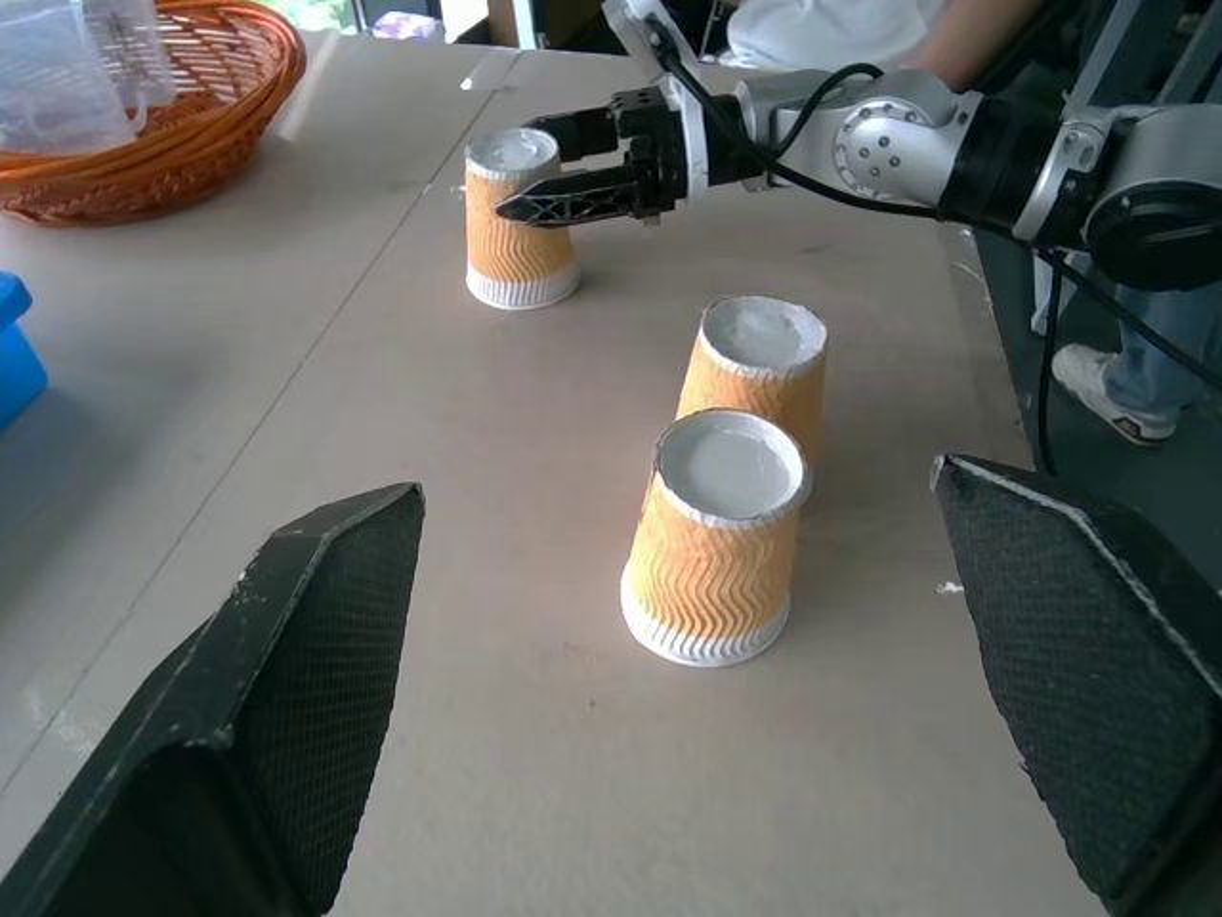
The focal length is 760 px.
### length the yellow-tan cup @ [715, 545] please
I'd guess 10.0cm.

### The yellow-tan cup @ [715, 545] width?
Roughly 5.8cm.

### depth of the yellow-tan cup @ [715, 545]
About 25.8cm.

